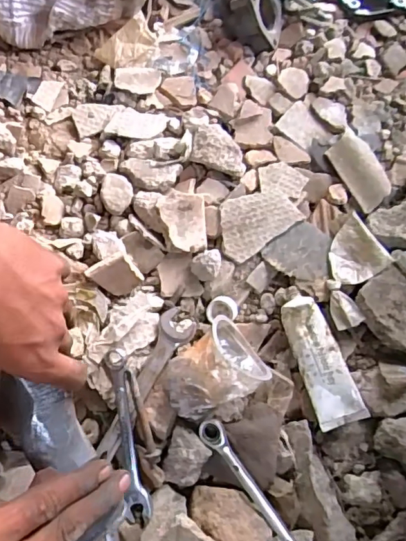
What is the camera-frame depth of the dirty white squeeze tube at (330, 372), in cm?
45.6
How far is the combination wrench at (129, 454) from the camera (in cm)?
43.2
